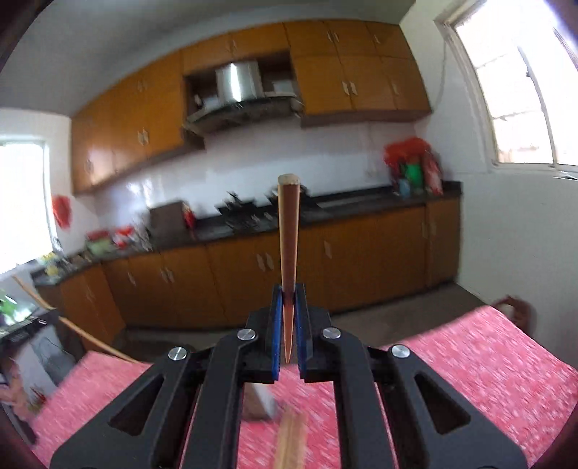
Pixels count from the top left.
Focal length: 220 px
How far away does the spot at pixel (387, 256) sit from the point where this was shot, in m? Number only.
1.46
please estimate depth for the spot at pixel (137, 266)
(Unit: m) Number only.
1.49
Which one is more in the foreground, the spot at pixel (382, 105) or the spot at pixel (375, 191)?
spot at pixel (382, 105)
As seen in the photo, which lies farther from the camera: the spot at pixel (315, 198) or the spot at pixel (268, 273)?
spot at pixel (315, 198)
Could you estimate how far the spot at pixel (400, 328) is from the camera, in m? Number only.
1.27
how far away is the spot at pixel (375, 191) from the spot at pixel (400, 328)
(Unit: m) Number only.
1.21
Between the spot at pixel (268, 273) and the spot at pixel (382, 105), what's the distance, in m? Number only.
1.55
